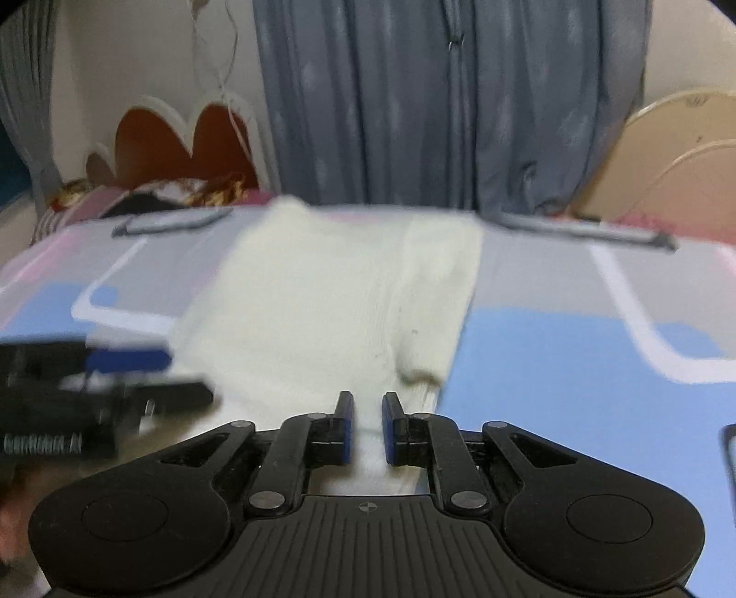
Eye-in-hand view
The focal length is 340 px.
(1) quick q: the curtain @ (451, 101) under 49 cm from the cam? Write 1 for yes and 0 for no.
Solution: 0
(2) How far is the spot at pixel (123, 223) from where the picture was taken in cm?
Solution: 48.2 cm
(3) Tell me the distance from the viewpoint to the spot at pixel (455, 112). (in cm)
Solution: 96.7 cm
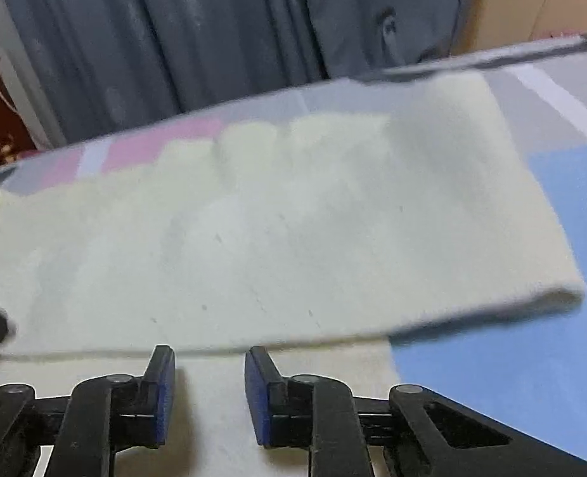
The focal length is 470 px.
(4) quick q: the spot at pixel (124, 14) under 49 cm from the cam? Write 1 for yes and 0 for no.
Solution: 0
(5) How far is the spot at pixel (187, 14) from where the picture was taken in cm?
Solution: 107.1 cm
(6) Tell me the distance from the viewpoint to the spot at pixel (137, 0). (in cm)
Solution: 102.2 cm
